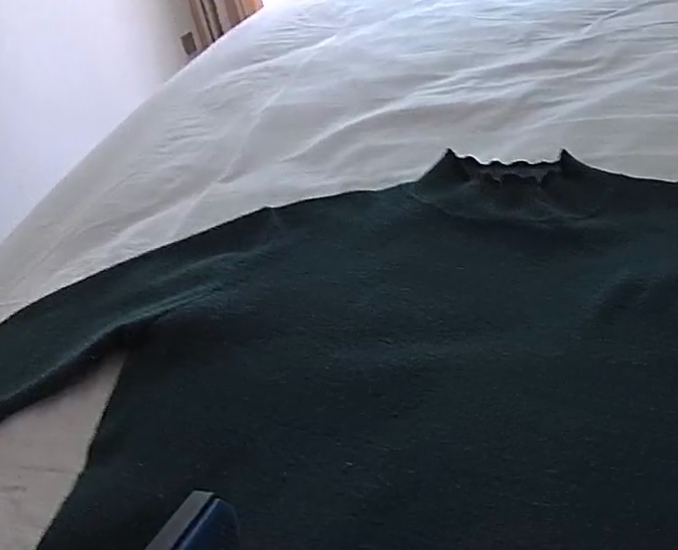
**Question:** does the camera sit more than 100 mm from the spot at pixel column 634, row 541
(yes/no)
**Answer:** Yes

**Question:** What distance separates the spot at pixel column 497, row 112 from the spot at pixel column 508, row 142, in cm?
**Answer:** 7.6 cm

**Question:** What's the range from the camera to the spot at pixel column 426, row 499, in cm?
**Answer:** 26.6 cm

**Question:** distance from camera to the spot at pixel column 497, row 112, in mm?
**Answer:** 606 mm

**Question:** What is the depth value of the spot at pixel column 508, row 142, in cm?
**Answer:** 54.4 cm

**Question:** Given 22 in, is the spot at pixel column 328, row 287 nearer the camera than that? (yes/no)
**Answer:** Yes

